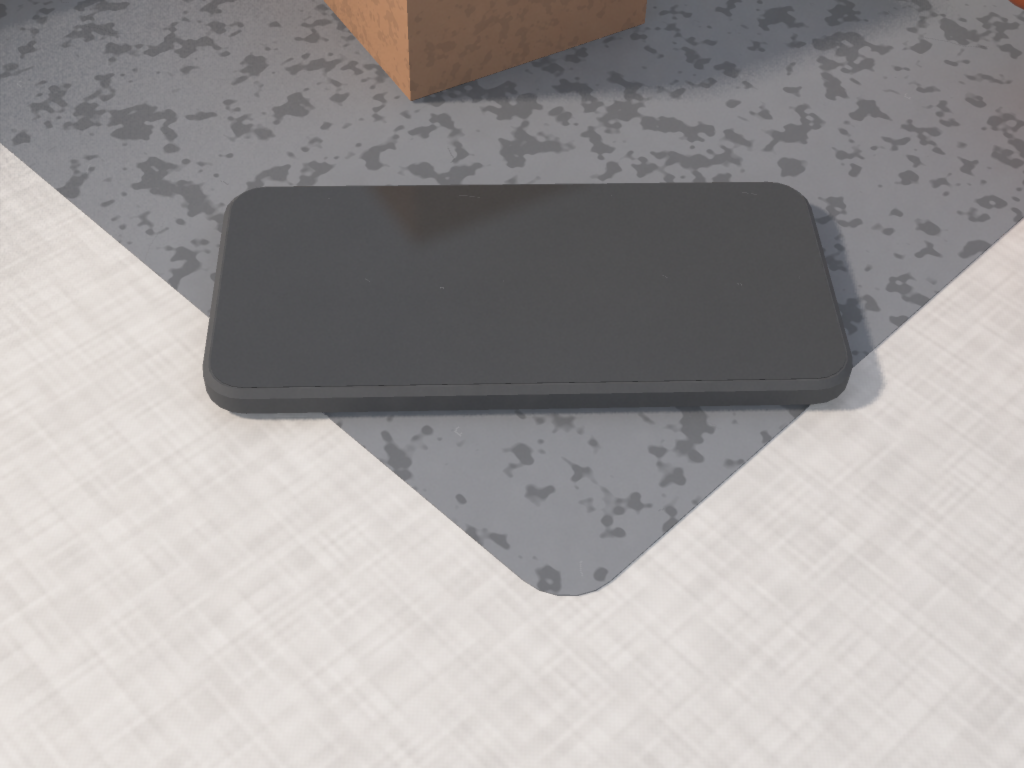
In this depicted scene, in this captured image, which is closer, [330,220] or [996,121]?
[330,220]

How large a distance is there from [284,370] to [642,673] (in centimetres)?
10.5

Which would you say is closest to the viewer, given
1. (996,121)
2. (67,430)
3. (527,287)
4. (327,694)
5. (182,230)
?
(327,694)

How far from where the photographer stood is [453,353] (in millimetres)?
322

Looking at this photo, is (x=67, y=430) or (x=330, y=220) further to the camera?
(x=330, y=220)

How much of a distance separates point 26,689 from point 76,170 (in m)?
0.15

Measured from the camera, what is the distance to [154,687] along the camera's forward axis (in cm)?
27.3

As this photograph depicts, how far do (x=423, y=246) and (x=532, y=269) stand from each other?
28 millimetres

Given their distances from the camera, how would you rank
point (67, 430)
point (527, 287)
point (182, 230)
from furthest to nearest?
point (182, 230) → point (527, 287) → point (67, 430)

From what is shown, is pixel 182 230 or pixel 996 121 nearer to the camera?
pixel 182 230

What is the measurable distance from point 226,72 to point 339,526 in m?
0.17

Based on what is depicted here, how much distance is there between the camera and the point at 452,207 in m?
0.35

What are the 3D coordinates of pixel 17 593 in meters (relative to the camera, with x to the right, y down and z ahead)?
(-0.101, 0.043, 0.287)

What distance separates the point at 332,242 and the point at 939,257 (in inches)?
6.04

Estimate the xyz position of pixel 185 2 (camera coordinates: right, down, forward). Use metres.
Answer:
(-0.099, -0.116, 0.427)

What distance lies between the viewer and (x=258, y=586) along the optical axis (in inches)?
11.38

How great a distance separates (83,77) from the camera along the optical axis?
0.40 m

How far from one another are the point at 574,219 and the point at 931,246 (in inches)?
3.64

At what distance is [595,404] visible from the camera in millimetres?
320

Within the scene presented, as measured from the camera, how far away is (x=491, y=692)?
0.27 meters

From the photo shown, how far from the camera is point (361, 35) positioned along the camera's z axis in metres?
0.41

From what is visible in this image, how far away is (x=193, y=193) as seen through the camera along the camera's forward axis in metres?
0.37

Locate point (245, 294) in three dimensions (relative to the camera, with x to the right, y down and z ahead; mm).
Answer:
(-63, -21, 333)
